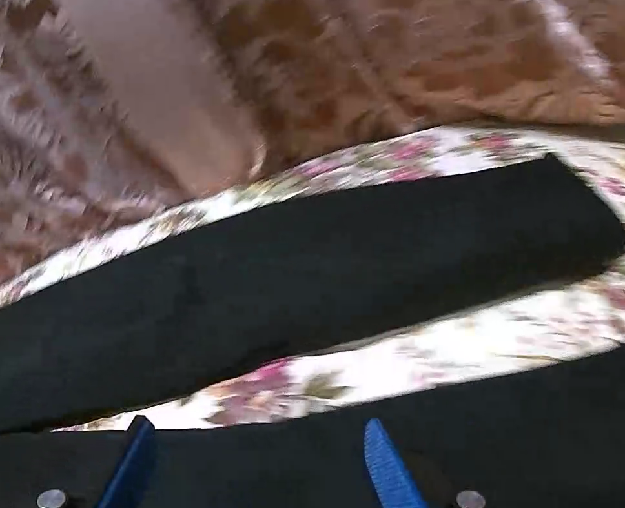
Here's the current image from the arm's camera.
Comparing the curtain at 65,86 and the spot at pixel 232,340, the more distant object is the curtain at 65,86.
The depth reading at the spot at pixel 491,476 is 13.0 cm.
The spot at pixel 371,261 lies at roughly 23.4 cm from the camera.
